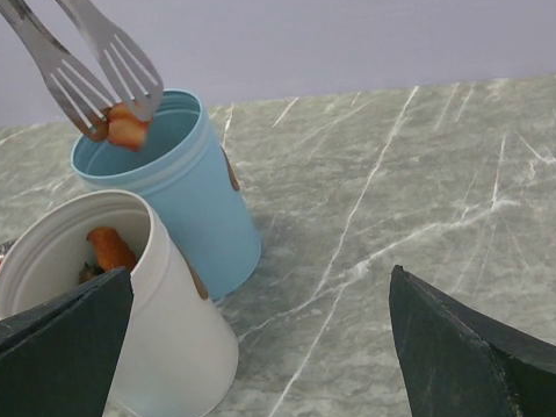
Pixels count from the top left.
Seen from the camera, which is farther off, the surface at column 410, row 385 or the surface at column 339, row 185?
The surface at column 339, row 185.
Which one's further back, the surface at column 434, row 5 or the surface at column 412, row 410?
The surface at column 434, row 5.
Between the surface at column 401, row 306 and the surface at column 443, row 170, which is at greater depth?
The surface at column 443, row 170.
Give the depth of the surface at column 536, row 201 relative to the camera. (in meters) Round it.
Roughly 0.40 m.
